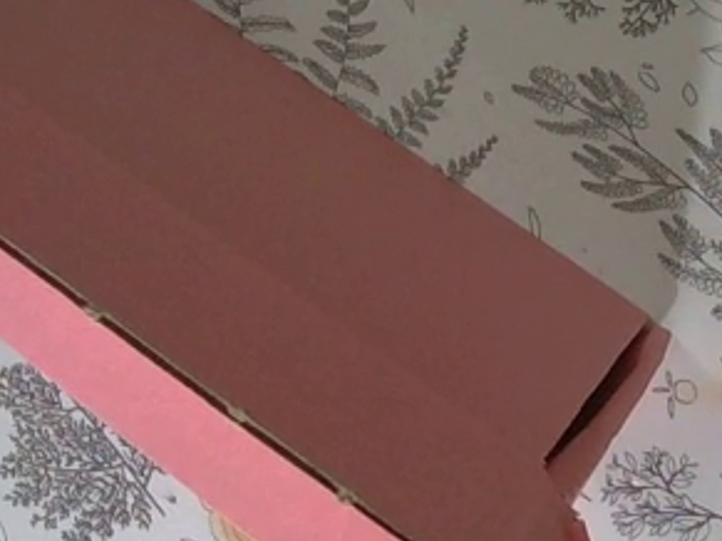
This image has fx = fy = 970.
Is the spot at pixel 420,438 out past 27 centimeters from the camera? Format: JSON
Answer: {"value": false}
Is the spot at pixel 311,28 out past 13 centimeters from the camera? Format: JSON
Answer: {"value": true}
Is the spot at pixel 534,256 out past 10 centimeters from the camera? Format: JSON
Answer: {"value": true}
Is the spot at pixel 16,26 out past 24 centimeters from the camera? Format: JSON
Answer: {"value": false}
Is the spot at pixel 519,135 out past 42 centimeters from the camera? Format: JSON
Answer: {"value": false}
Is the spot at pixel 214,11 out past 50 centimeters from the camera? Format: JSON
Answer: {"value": false}
